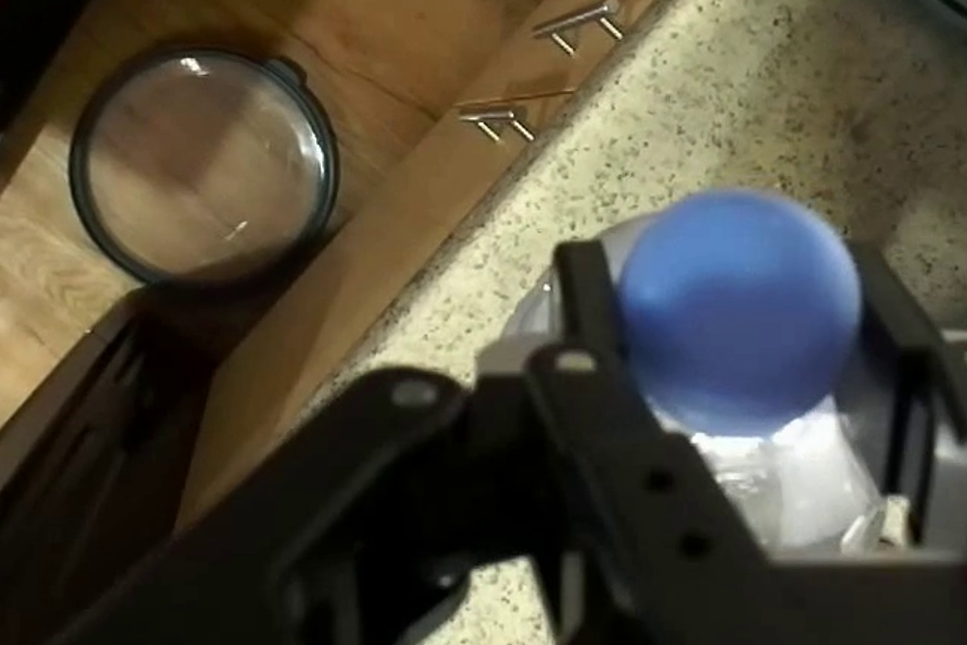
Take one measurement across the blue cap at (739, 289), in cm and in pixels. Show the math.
True size ≈ 3.4 cm
Edge pixels: (739, 191), (739, 435)
Size in pixels = 435 - 191 = 244 px
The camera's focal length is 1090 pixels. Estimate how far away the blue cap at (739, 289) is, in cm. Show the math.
Distance from the camera = focal length * true size / size in pixels = 1090 * 3.4 / 244 = 15.2 cm
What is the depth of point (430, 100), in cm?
133.7
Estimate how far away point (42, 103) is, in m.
1.244
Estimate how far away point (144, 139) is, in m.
1.268
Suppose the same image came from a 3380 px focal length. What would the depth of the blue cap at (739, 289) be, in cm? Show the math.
Distance from the camera = focal length * true size / size in pixels = 3380 * 3.4 / 244 = 47.1 cm
